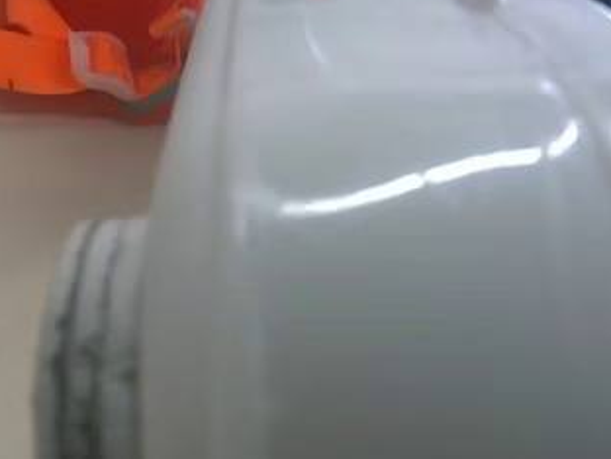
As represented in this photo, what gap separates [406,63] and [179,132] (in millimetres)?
18

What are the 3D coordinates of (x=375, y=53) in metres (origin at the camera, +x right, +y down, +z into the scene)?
(0.005, -0.014, 0.065)

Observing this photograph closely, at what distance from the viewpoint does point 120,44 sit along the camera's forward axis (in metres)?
0.331

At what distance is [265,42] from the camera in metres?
0.067

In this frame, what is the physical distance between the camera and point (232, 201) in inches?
2.00

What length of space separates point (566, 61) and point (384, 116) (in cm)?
1.7

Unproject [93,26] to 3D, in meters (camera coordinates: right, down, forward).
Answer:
(-0.090, -0.085, 0.329)

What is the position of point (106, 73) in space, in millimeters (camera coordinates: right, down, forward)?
(-84, -65, 328)

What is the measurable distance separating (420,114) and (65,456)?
34 millimetres

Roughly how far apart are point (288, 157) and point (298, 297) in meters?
0.011

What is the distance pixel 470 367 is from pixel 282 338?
0.037 ft

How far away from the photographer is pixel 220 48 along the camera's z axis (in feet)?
0.224

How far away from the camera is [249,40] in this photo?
0.068 m

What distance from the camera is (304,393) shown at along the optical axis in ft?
0.145

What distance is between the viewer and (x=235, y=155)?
54 millimetres

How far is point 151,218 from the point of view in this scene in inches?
2.18

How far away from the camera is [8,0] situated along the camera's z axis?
31.5 cm

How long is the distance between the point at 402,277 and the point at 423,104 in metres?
0.015
